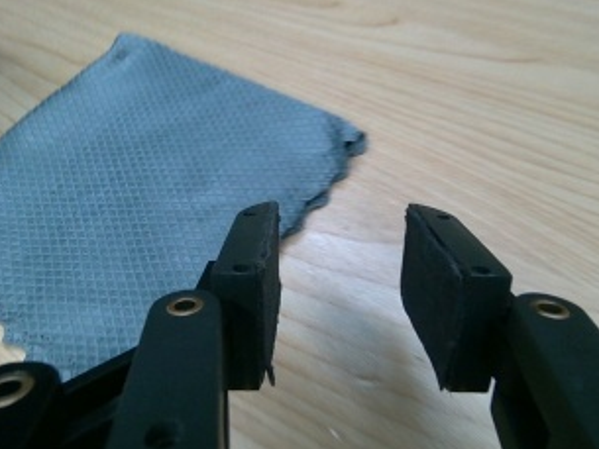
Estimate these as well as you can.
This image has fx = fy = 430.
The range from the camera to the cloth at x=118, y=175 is 6.5 in.
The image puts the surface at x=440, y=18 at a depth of 7.8 in.
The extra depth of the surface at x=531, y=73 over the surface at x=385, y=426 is 2.5 in.
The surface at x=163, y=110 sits 7.2 in from the camera.
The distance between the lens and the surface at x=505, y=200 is 5.6 in.
